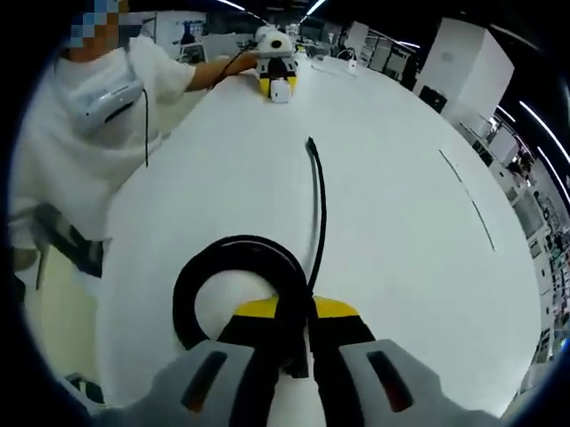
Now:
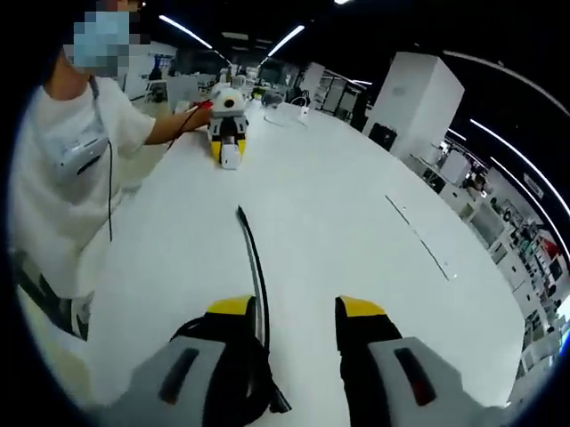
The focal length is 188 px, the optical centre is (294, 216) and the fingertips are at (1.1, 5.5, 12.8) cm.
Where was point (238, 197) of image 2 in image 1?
[290, 128]
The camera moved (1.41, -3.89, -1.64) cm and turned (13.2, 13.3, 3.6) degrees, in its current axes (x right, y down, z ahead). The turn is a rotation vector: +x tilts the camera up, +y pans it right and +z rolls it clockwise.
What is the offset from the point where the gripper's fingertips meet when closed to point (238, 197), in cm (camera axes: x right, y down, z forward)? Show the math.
Same point in image 1: (290, 128)
Lens distortion: too large to triangulate
Estimated depth ≈ 29.0 cm
Right of the camera ≈ -9.1 cm
Down from the camera ≈ -3.0 cm
From the fingertips = (right, down, depth) - fingertips = (-9.1, -3.0, 29.0) - (1.1, 5.5, 12.8) = (-10.2, -8.5, 16.2) cm
Between the fingers? no
